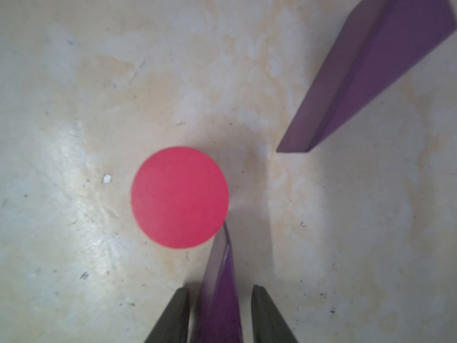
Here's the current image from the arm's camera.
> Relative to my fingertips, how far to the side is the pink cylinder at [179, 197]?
left 1.3 centimeters
